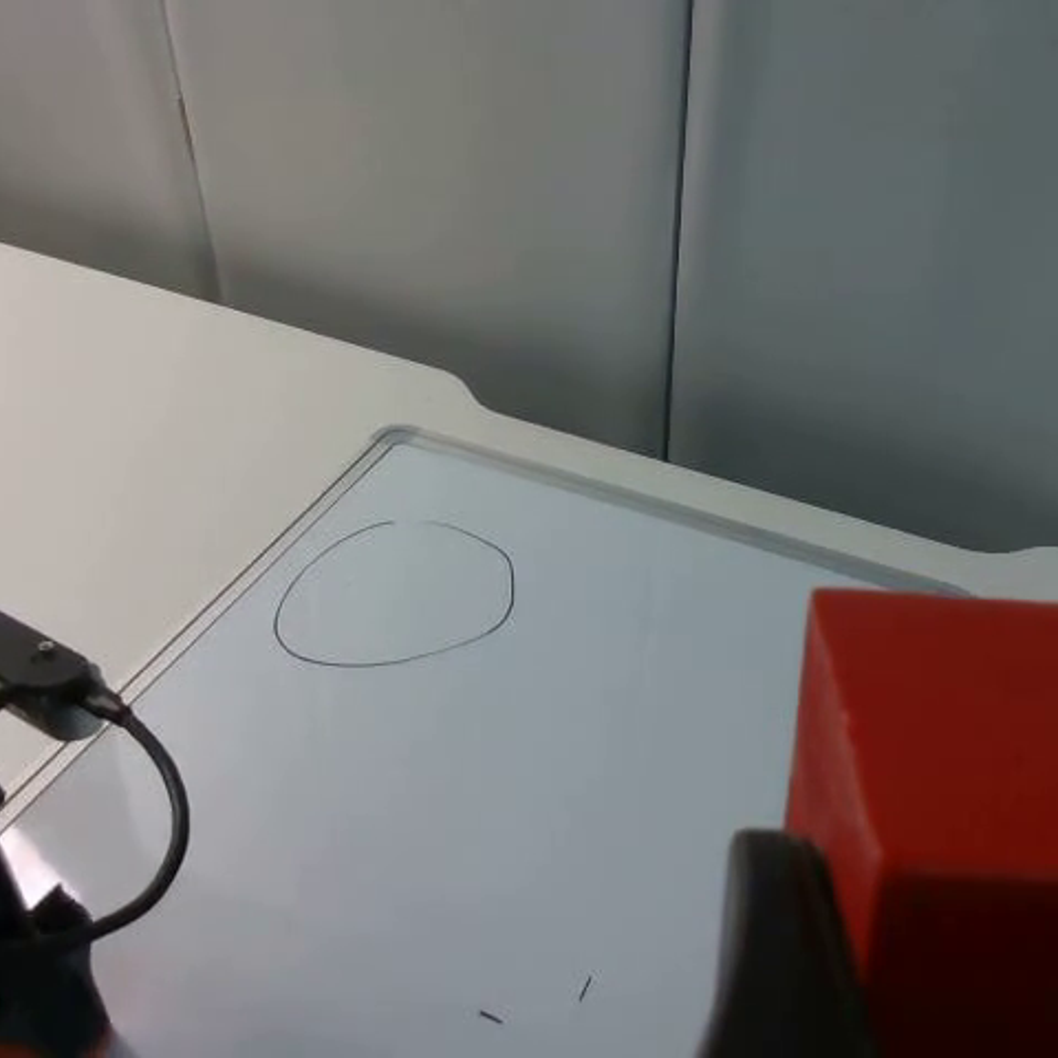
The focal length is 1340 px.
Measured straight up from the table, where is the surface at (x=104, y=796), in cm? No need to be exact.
0 centimetres
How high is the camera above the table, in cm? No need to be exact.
51 centimetres
